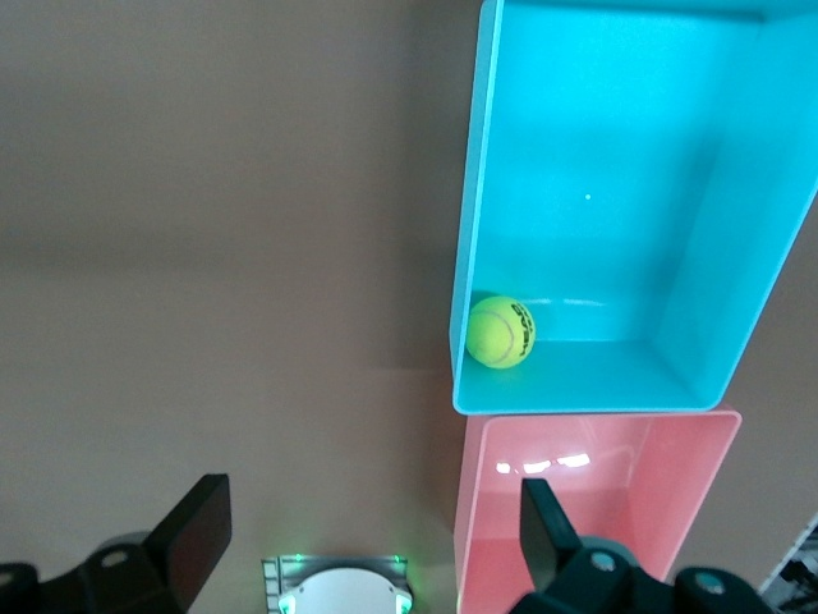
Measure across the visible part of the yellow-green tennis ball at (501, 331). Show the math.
Real size ≈ 6.4 cm
Opposite edges: (501, 297), (501, 367)
Size in the image = 367 - 297 = 70 px
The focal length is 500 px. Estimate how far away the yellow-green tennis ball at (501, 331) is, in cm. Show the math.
Depth = focal length · real size / size in the image = 500 · 6.4 / 70 = 45.7 cm
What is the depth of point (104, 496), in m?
0.572
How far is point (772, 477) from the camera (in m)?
0.646
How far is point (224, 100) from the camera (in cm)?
37.6
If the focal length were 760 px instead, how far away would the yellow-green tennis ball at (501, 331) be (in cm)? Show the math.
Depth = focal length · real size / size in the image = 760 · 6.4 / 70 = 69.5 cm
